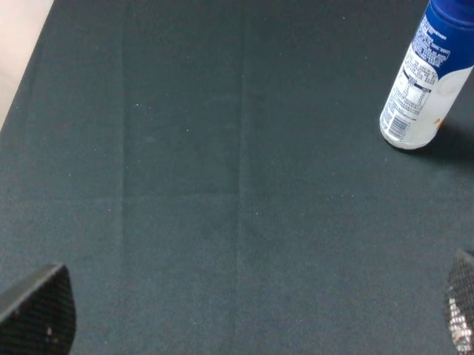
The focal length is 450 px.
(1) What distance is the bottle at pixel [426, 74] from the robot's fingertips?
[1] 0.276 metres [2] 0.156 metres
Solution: [1]
